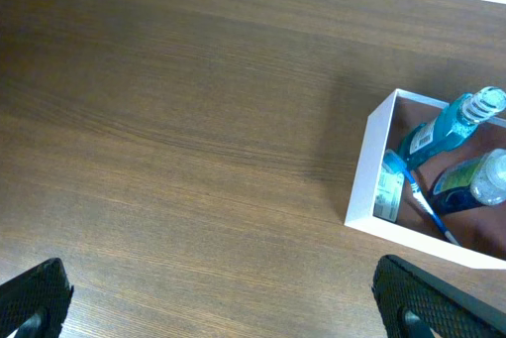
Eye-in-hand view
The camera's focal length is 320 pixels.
- The teal bottle located at (x=439, y=135): how wide?
- approx. 47 millimetres
- From the image, estimate how long the teal bottle located at (x=439, y=135) really is.
- approx. 157 millimetres
